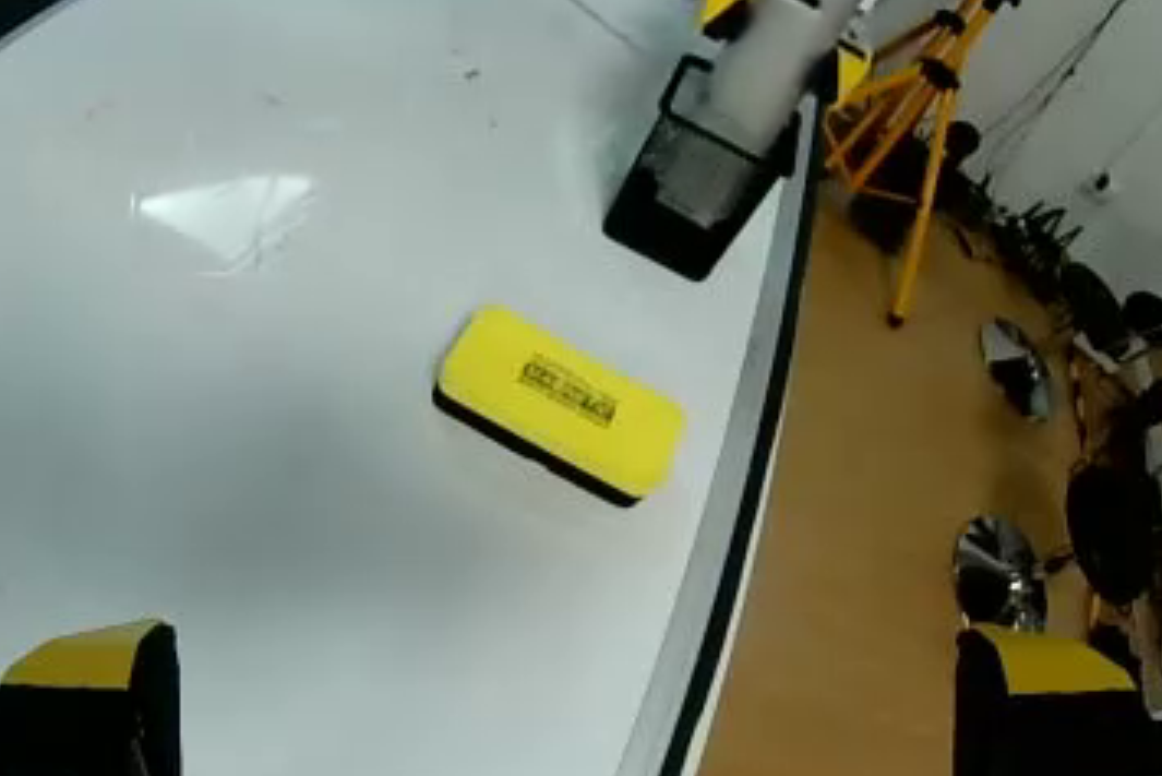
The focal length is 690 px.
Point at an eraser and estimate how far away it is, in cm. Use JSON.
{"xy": [558, 401], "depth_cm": 30.8}
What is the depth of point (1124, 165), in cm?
200.8
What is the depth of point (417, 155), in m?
0.403
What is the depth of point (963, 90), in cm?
210.8
